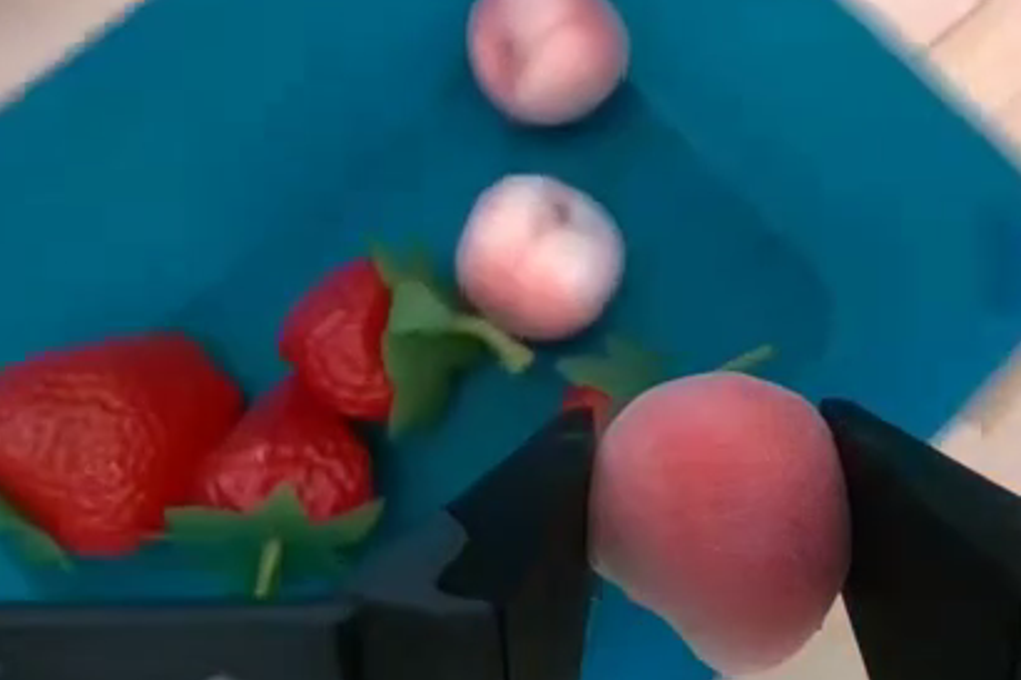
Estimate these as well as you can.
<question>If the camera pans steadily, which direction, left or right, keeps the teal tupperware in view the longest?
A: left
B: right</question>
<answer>A</answer>
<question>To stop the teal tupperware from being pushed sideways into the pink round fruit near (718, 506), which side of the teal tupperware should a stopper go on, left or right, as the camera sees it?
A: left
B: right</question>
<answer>B</answer>
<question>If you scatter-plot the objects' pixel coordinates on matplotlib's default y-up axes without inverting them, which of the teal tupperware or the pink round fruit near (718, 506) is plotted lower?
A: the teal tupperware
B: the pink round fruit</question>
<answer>A</answer>
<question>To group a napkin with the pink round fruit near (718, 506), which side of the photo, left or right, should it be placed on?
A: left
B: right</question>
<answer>B</answer>
